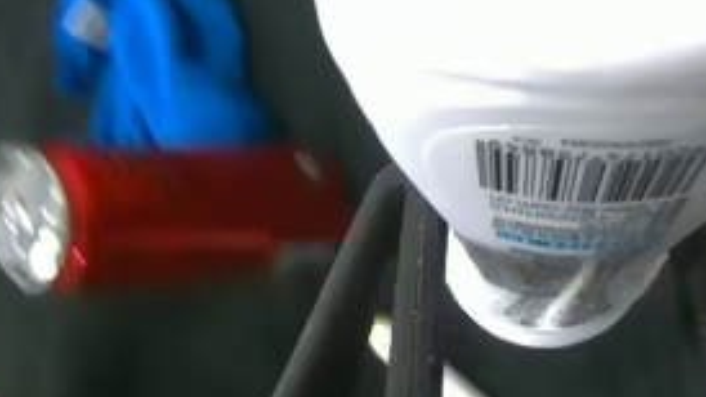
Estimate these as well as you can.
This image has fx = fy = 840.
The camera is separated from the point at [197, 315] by 0.506 metres.
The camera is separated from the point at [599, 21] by 0.050 metres.
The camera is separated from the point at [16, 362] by 0.661 metres.
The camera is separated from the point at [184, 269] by 0.360 metres.
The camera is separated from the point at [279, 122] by 0.453 metres.
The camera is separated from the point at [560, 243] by 0.073 metres.
